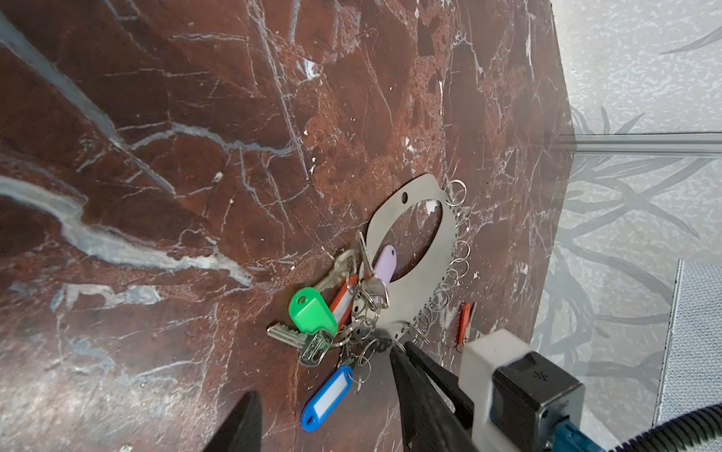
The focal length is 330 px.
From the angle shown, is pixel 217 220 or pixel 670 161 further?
pixel 670 161

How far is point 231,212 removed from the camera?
16.2cm

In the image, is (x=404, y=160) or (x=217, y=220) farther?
(x=404, y=160)

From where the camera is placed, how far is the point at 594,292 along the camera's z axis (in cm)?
75.7

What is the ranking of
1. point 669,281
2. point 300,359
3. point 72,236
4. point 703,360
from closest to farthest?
1. point 72,236
2. point 300,359
3. point 703,360
4. point 669,281

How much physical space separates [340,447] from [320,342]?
99 millimetres

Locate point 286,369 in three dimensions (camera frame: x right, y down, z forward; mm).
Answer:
(-47, 83, 206)

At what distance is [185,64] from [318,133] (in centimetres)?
8.0

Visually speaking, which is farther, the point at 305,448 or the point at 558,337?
the point at 558,337

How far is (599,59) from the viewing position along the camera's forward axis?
62.6 centimetres

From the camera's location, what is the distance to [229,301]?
0.168 meters

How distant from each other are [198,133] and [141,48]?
1.40 inches

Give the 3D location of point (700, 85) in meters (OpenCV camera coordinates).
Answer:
(0.590, -0.230, 0.619)

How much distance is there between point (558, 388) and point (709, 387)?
71.7cm

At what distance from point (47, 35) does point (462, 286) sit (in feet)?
1.295

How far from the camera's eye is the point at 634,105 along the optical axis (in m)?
0.702

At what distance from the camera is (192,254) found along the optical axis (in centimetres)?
15.0

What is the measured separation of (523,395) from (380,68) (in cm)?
19.9

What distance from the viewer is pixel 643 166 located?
2.551 ft

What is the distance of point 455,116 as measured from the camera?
32.8 cm

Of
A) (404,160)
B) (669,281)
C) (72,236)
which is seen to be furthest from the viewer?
(669,281)

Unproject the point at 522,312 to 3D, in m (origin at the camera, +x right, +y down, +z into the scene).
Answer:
(0.297, 0.149, 0.643)

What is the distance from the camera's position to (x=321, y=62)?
0.626 feet
